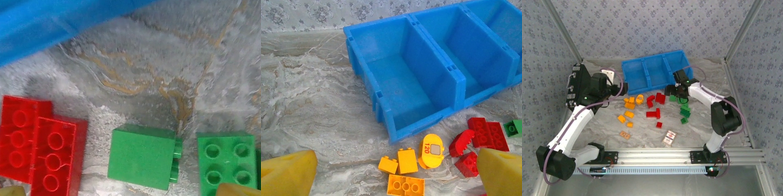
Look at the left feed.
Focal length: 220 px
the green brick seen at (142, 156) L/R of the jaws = right
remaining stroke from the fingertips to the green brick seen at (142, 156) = 3.9 centimeters
